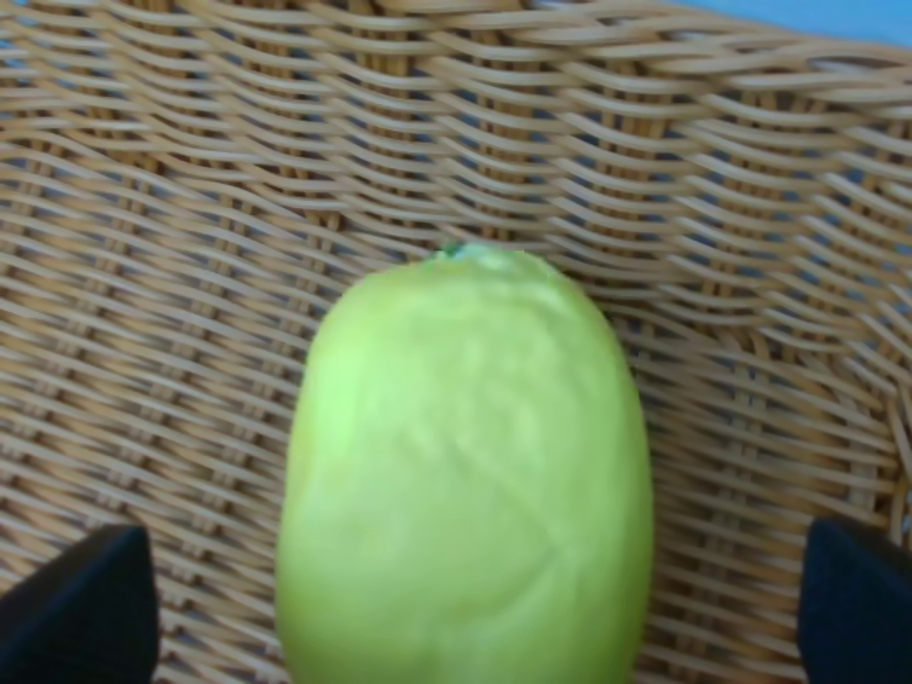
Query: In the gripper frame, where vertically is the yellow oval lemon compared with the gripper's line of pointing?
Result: up by 0.3 in
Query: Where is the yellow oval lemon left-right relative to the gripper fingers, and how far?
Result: left by 0.1 in
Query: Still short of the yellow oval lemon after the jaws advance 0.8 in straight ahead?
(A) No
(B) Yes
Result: A
